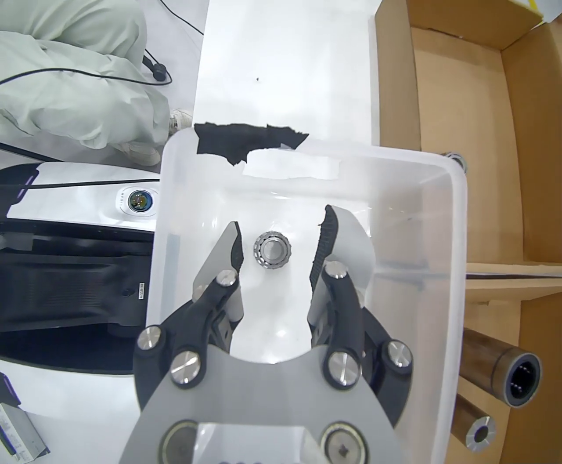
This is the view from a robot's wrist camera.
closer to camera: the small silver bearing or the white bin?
the white bin
